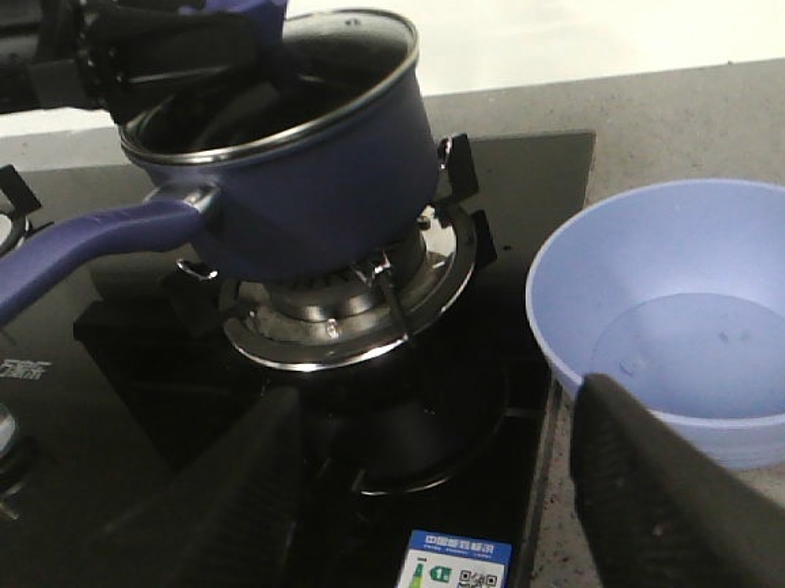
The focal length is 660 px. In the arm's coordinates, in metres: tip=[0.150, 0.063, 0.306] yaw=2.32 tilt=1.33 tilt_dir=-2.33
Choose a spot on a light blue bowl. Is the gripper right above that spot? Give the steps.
Light blue bowl: at (713, 295)
Spot straight below the gripper: below the picture
Gap right in the picture ≈ 0.109 m
Gap up in the picture ≈ 0.186 m
Picture right, in the arm's axes = (cos(yaw), sin(yaw)) = (cos(2.32), sin(2.32)) = (-0.681, 0.732)
Picture up, in the arm's axes = (-sin(yaw), cos(yaw)) = (-0.732, -0.681)
Move = gap right × picture right + gap up × picture up = 0.109 × (-0.681, 0.732) + 0.186 × (-0.732, -0.681) = (-0.210, -0.047) m
New position = tip + move = (0.150, 0.063) + (-0.210, -0.047) = (-0.060, 0.016) m
Length of the move = √((-0.210)² + (-0.047)²) = 0.215 m
Lined up (within 0.02 m)? 0.215 ≥ 0.02, so no
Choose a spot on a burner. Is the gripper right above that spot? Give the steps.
Burner: at (345, 317)
Spot straight below the gripper: below the picture
Gap right in the picture ≈ -0.095 m
Gap up in the picture ≈ 0.231 m
Picture right, in the arm's axes = (cos(yaw), sin(yaw)) = (cos(2.32), sin(2.32)) = (-0.681, 0.732)
Picture up, in the arm's axes = (-sin(yaw), cos(yaw)) = (-0.732, -0.681)
Move = gap right × picture right + gap up × picture up = -0.095 × (-0.681, 0.732) + 0.231 × (-0.732, -0.681) = (-0.104, -0.227) m
New position = tip + move = (0.150, 0.063) + (-0.104, -0.227) = (0.046, -0.164) m
Length of the move = √((-0.104)² + (-0.227)²) = 0.250 m
Lined up (within 0.02 m)? 0.250 ≥ 0.02, so no
